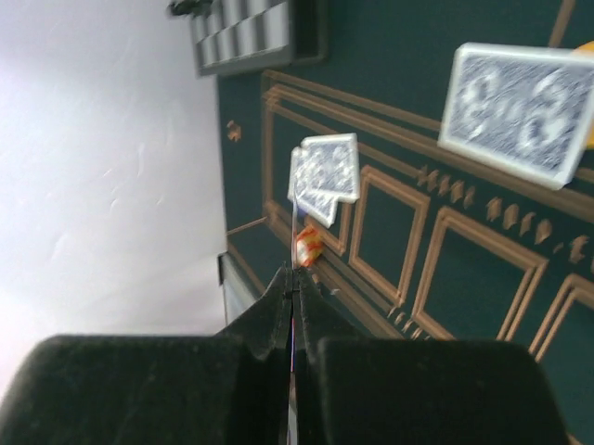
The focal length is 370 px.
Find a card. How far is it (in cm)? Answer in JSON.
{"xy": [518, 115], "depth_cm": 20.4}
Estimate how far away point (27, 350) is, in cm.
75.3
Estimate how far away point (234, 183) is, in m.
0.672
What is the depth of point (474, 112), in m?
0.227
